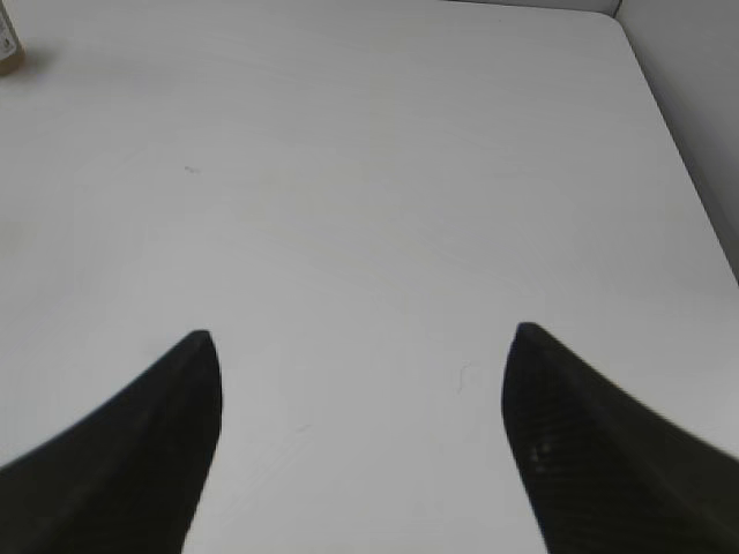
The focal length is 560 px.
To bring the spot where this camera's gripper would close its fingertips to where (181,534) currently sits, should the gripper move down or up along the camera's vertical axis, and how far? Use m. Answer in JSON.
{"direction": "down", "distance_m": 0.022}

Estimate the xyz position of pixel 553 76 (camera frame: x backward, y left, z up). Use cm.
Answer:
(-54.1, -17.2, 17.0)

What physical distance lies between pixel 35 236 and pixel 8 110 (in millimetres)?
146

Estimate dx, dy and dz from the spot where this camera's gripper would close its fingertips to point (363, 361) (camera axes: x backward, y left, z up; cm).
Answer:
(-22.5, 0.4, -3.9)

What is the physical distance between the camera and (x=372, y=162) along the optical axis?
45.4 centimetres

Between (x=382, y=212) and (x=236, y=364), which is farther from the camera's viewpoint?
(x=382, y=212)

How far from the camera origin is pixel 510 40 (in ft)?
1.883

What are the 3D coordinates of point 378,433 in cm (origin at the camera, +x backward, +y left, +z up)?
(-31.9, -0.3, -10.0)

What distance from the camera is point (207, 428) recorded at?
109 millimetres

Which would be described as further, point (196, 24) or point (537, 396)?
point (196, 24)

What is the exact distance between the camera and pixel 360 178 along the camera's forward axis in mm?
442

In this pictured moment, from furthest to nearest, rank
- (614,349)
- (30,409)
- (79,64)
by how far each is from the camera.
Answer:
(79,64) > (614,349) > (30,409)

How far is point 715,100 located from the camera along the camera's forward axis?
19.00 inches

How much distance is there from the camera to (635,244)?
0.418 metres

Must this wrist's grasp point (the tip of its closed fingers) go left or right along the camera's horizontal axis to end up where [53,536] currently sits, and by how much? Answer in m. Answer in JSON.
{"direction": "left", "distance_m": 0.030}

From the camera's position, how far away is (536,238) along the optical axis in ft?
1.364

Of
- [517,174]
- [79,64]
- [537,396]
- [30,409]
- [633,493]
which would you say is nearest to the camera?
[633,493]

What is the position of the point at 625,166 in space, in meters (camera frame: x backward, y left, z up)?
(-0.470, -0.208, 0.073)

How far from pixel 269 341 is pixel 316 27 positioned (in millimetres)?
355

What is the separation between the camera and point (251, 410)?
0.322 metres

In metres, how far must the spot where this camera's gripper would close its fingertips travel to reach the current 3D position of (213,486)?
0.215

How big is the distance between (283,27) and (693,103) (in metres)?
0.388

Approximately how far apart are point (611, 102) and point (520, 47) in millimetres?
108

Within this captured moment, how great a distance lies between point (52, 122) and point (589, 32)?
51.6cm

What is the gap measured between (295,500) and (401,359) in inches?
3.96

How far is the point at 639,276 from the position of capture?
400mm

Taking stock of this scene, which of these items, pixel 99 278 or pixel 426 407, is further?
pixel 99 278
